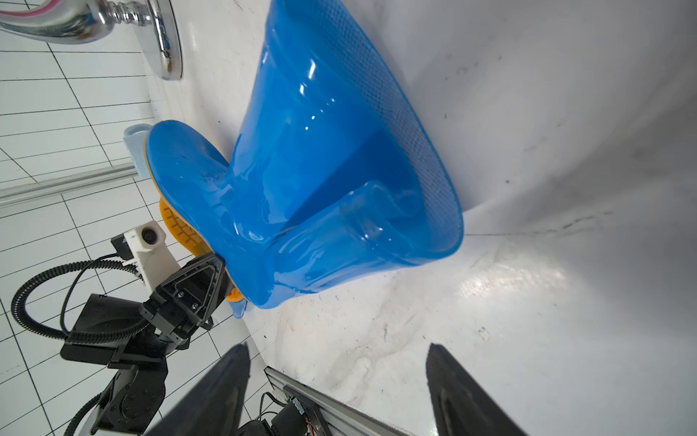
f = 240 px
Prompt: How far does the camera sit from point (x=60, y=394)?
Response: 59.0 centimetres.

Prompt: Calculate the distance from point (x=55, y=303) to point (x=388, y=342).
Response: 88.4 centimetres.

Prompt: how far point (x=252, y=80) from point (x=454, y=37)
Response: 17.9 centimetres.

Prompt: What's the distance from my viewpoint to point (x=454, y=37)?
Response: 9.3 centimetres.

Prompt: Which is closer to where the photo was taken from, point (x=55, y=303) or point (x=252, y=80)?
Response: Point (x=252, y=80).

